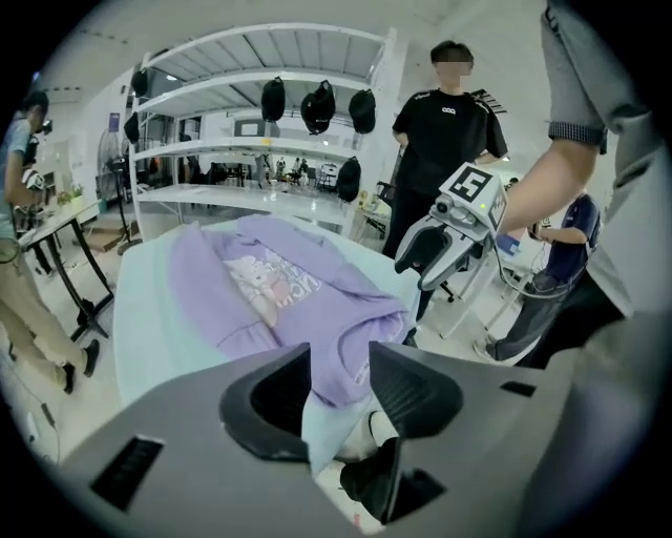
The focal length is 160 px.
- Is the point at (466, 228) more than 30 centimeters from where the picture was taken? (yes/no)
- no
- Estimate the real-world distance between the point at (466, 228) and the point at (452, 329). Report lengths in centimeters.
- 124.9 centimeters
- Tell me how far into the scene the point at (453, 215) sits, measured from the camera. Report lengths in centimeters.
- 19.3 centimeters
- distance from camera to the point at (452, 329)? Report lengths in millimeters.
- 1043 millimeters
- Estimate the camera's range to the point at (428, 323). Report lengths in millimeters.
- 1248 millimeters
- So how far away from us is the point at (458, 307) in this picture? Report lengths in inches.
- 59.2 inches
